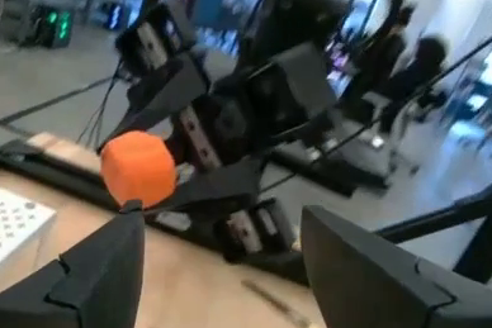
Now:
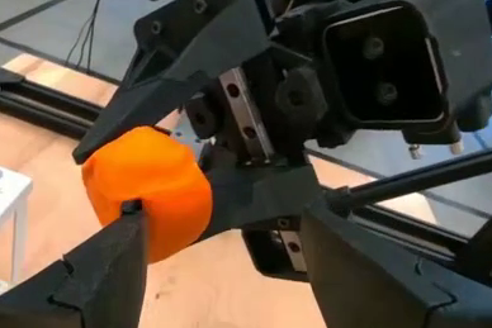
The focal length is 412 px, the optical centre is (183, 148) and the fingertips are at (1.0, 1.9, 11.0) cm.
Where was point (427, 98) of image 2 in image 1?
[299, 115]
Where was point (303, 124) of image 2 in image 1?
[235, 140]
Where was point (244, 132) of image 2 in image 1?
[200, 153]
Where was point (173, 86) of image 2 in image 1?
[149, 113]
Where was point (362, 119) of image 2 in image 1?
[272, 135]
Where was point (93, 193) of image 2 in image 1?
[108, 168]
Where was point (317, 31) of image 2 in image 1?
[239, 84]
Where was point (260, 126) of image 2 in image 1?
[209, 147]
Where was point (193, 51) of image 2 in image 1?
[161, 95]
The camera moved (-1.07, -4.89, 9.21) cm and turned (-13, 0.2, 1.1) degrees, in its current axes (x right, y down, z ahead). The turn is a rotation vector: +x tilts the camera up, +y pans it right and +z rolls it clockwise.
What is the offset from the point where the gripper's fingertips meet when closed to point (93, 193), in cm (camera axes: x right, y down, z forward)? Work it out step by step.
In image 1: (108, 168)
Lens distortion: small
With the camera's turn undone = (108, 168) rotated by (13, -0.2, -1.1) degrees = (105, 75)
Parallax in y = 75 - 193 = -118 px
Pixels from centre = 75 - 148 = -73 px
Depth = (focal length · move down - pixels from centre · move ahead) / parallax = (412 · (-4.89) - (-73) · 9.21) / (-118) = (-2014.68 - (-672.33)) / (-118) = -1342.35 / (-118) = 11.4 cm
Right of the camera = (x - centre x) · depth / focal length = (93 - 183) · 11.4 / 412 = -2.5 cm
Down from the camera = (y - centre y) · depth / focal length = (193 - 148) · 11.4 / 412 = 1.2 cm
Offset = (right, down, depth) - fingertips = (-2.5, 1.2, 11.4) - (1.0, 1.9, 11.0) = (-3.5, -0.7, 0.4) cm
Between the fingers? maybe
